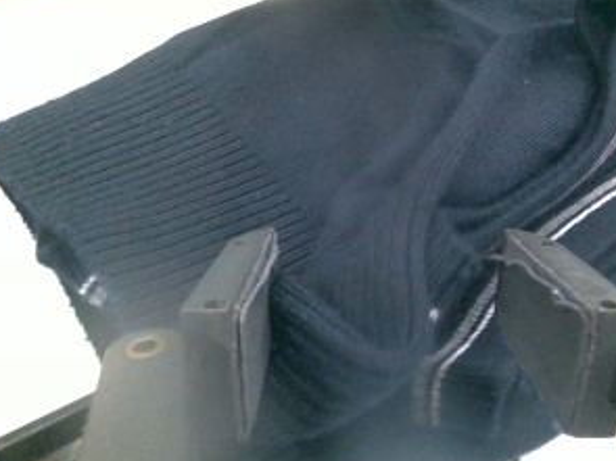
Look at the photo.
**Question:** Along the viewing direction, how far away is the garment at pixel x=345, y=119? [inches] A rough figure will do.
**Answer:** 7

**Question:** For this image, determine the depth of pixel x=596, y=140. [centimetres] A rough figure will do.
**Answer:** 15

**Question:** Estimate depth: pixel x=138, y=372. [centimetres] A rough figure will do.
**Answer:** 7

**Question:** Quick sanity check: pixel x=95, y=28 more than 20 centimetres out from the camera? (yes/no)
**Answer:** Yes

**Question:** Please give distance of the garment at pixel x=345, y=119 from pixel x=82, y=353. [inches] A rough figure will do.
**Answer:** 5

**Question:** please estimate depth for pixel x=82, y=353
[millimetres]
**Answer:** 161

